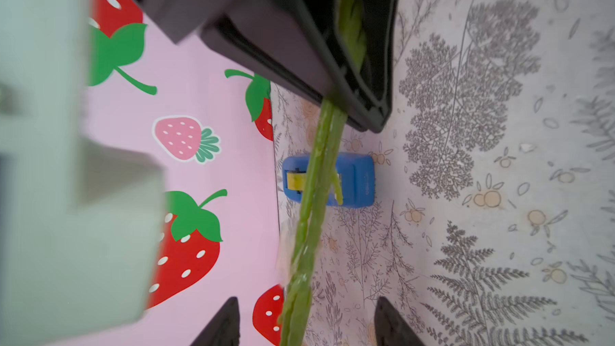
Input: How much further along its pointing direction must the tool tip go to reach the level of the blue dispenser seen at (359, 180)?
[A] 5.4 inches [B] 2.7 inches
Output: A
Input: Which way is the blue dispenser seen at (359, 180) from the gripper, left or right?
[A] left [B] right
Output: B
